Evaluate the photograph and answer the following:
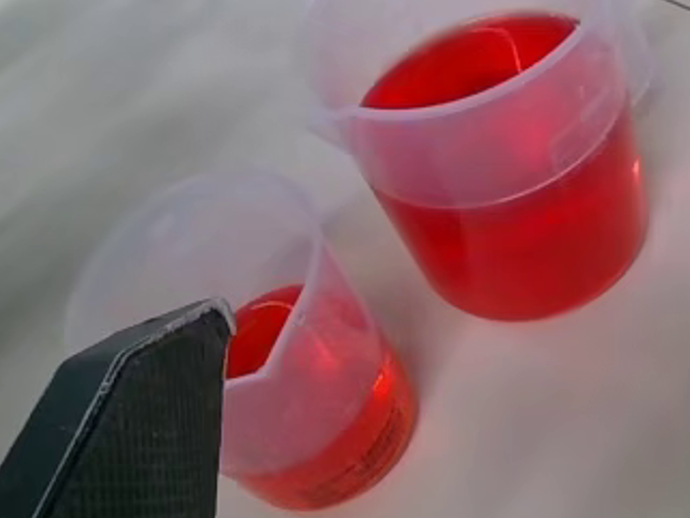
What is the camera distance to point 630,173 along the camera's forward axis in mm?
253

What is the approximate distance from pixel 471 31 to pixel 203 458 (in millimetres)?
213

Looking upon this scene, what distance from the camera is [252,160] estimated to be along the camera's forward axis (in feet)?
1.248

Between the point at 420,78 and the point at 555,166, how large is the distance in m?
0.067

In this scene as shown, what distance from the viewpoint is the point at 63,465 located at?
68mm

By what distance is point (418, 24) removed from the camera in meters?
0.274

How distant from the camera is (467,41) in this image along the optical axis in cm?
27.2

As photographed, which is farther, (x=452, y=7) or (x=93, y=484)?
(x=452, y=7)

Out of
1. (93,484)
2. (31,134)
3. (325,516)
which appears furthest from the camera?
(31,134)

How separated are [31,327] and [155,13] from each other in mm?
198

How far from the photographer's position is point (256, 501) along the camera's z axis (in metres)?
0.257

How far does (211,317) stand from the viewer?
0.099m

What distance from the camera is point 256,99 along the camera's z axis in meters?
0.405

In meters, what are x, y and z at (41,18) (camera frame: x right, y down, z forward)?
(-0.176, -0.141, 0.514)

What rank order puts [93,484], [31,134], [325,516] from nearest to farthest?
1. [93,484]
2. [325,516]
3. [31,134]

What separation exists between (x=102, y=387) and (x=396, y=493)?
183mm

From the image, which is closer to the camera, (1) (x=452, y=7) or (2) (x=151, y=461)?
(2) (x=151, y=461)

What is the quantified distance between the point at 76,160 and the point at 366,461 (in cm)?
25.1

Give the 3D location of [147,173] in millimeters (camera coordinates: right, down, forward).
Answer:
(-90, -40, 403)

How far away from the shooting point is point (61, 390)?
0.079 meters

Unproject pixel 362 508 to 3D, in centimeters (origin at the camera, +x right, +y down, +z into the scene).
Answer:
(0.5, 7.2, 24.6)

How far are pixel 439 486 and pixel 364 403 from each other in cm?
3.3

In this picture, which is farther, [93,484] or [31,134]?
[31,134]
